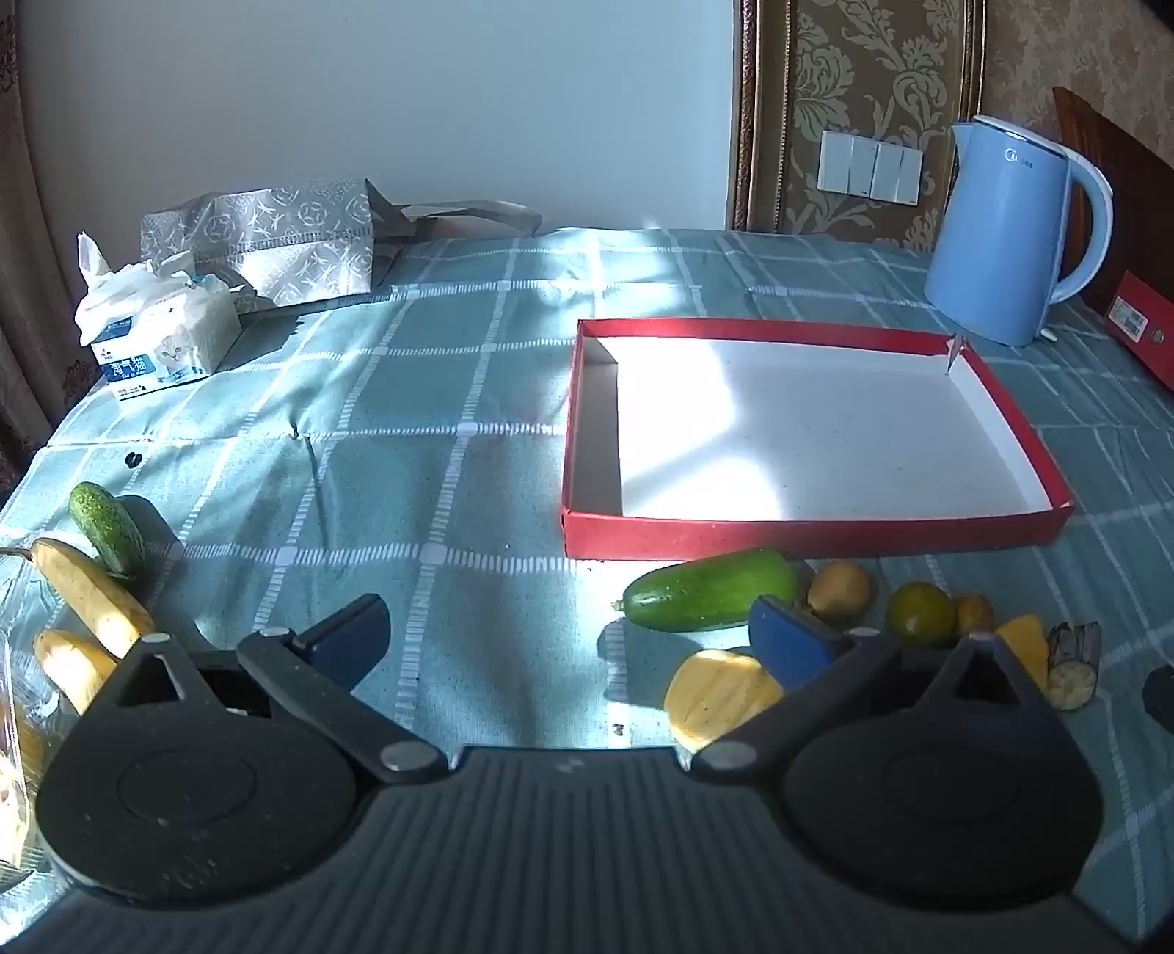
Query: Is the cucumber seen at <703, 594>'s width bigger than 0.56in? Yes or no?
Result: yes
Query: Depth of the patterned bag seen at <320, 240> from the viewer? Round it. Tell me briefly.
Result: About 19in.
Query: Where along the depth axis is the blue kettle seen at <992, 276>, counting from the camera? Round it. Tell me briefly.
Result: Roughly 16in.
